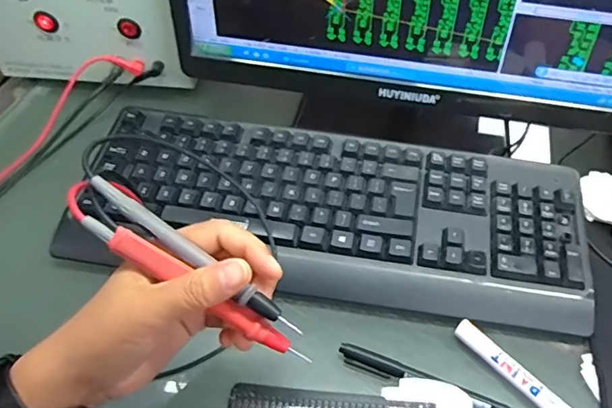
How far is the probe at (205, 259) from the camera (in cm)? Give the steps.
Endpoints: (90, 178), (302, 334)
True size ≈ 14.5 cm
Size in the image = sqrt((302 - 90)^2 + (334 - 178)^2) = 263 px
Focal length ≈ 500 px
Depth = focal length * true size / size in the image = 500 * 14.5 / 263 = 27.6 cm
